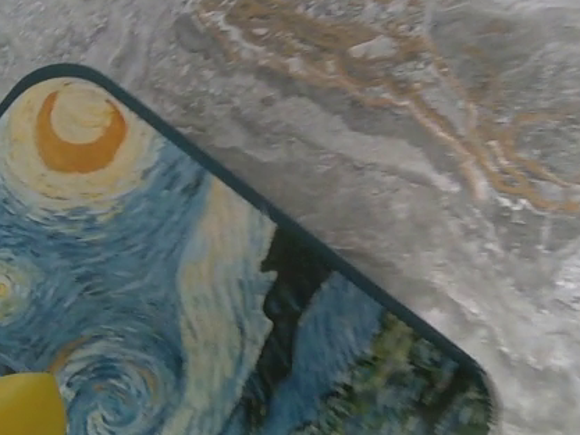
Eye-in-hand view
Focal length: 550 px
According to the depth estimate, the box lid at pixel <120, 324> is 11.7 cm from the camera.
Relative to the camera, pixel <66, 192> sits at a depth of 11.8 cm.
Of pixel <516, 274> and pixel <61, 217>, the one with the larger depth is pixel <516, 274>.
